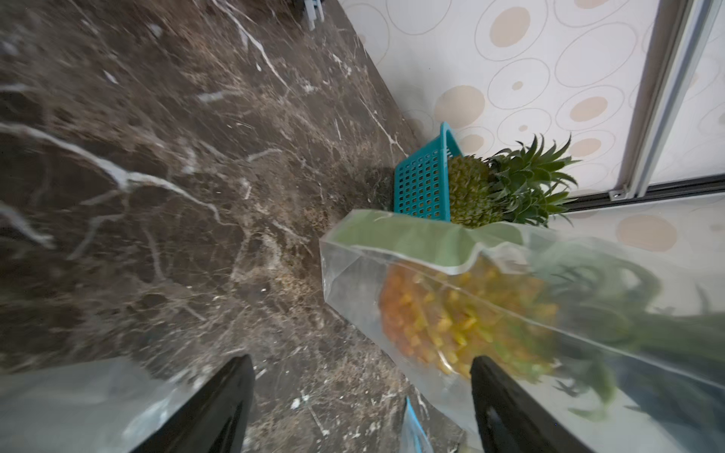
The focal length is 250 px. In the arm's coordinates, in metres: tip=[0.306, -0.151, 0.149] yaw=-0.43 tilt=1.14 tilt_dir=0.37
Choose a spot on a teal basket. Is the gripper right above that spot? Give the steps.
Teal basket: pixel (421, 172)
Where the gripper would land: (187, 337)
Offset right in the image ≈ 0.286 m
Offset up in the image ≈ 0.205 m
Image right, in the arm's axes = (cos(yaw), sin(yaw)) = (cos(-0.43), sin(-0.43)) = (0.909, -0.417)
Image up, in the arm's axes = (-sin(yaw), cos(yaw)) = (0.417, 0.909)
Move = offset right · image right + offset up · image up = 0.286 · (0.909, -0.417) + 0.205 · (0.417, 0.909) = (0.345, 0.067) m
Goal = tip + move = (0.306, -0.151) + (0.345, 0.067) = (0.651, -0.084) m
Distance to move = √(0.345² + 0.067²) = 0.351 m
Lined up (within 0.02 m)? 0.351 ≥ 0.02, so no
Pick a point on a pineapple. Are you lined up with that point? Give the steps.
Pineapple: pixel (504, 186)
Where the gripper would land: (187, 337)
Offset right in the image ≈ 0.318 m
Offset up in the image ≈ 0.167 m
Image right, in the arm's axes = (cos(yaw), sin(yaw)) = (cos(-0.43), sin(-0.43)) = (0.909, -0.417)
Image up, in the arm's axes = (-sin(yaw), cos(yaw)) = (0.417, 0.909)
Move = offset right · image right + offset up · image up = 0.318 · (0.909, -0.417) + 0.167 · (0.417, 0.909) = (0.359, 0.019) m
Goal = tip + move = (0.306, -0.151) + (0.359, 0.019) = (0.665, -0.132) m
Distance to move = √(0.359² + 0.019²) = 0.360 m
Lined up (within 0.02 m)? 0.360 ≥ 0.02, so no
